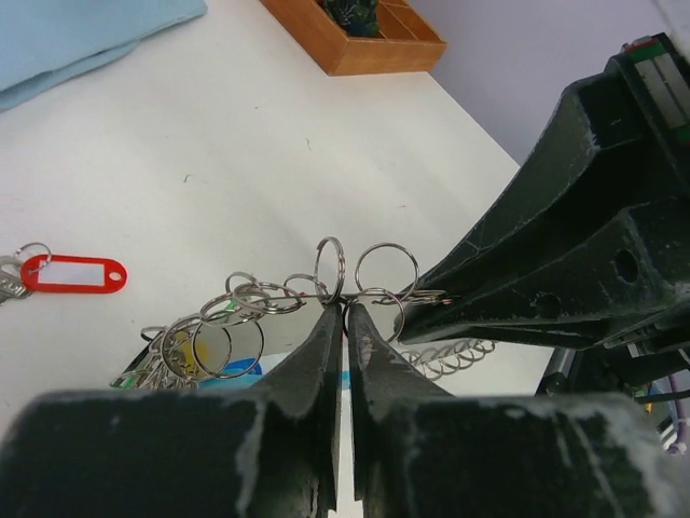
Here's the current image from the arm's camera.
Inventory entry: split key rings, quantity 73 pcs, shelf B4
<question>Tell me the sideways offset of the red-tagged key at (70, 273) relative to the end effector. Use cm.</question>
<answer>left: 14.8</answer>
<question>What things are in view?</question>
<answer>Metal rings, a red key tag, a blue cloth, a wooden box and black grippers</answer>
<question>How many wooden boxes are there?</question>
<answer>One</answer>
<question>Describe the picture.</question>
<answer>Black robot grippers hold a bunch of linked metal rings above a white table, with other items lying around it.</answer>
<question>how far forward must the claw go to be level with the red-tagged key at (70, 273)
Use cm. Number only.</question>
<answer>5.7</answer>
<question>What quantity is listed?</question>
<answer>73 pcs</answer>
